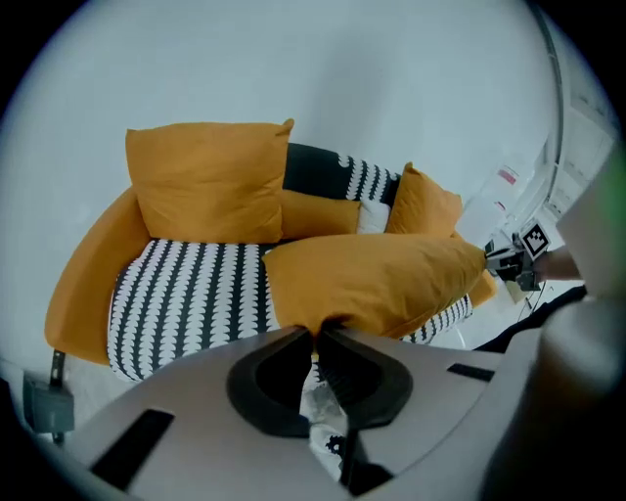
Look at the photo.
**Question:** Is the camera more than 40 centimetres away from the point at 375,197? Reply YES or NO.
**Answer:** YES

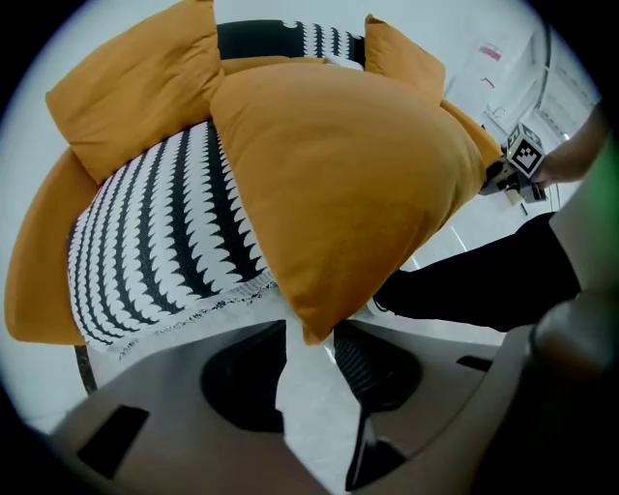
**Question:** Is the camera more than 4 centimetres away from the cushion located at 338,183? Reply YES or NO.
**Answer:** YES

